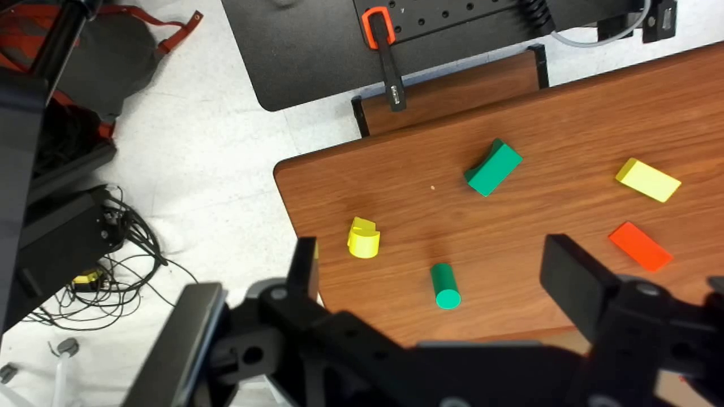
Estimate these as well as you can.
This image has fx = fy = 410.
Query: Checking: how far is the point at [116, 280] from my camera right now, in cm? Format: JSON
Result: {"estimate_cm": 169.1}
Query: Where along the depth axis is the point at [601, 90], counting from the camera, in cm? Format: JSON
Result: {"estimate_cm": 46.4}
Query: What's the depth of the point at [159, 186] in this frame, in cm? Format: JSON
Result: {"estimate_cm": 151.0}
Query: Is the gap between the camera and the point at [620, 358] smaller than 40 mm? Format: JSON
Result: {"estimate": false}
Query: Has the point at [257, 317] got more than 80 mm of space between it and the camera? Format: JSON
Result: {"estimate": true}
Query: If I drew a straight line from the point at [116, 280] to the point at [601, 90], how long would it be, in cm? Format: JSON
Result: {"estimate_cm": 181.9}
